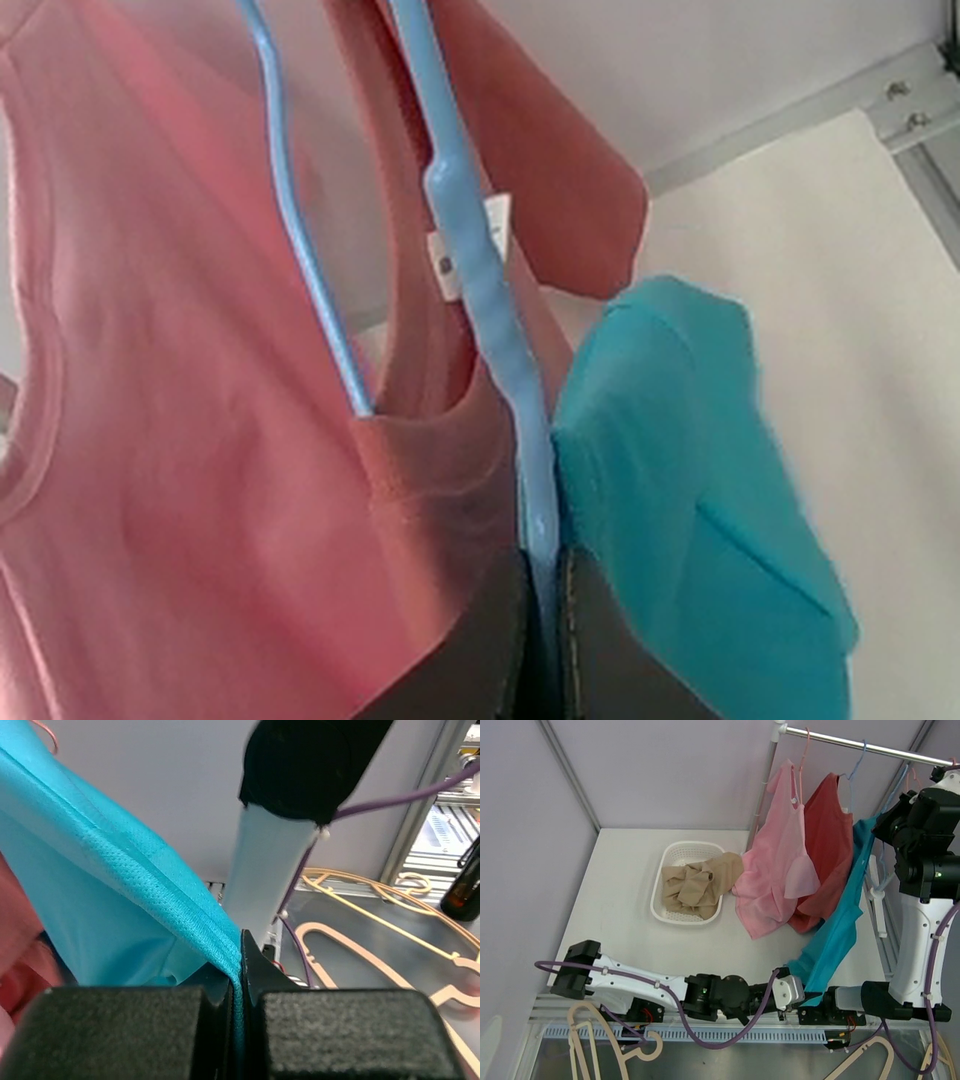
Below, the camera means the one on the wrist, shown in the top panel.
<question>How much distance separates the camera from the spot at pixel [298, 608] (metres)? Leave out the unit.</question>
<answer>0.454</answer>
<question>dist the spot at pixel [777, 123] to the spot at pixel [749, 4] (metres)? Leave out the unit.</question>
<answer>0.094</answer>
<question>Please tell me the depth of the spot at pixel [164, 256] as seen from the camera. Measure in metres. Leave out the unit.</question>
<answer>0.437</answer>
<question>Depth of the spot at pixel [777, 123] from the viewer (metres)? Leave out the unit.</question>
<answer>0.739</answer>
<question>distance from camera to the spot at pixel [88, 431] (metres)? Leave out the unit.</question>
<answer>0.345</answer>
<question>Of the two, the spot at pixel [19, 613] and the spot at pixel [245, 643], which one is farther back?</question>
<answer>spot at pixel [245, 643]</answer>
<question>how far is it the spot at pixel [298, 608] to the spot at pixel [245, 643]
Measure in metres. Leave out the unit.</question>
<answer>0.062</answer>
